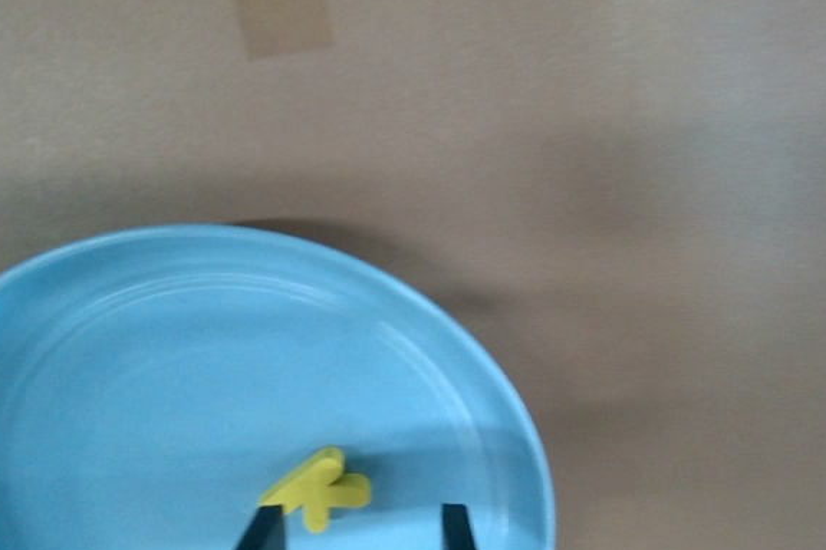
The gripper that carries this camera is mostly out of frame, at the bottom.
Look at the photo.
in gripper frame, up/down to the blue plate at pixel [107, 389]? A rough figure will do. Up: 4 cm
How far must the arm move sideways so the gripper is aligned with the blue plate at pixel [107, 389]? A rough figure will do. Left: 8 cm
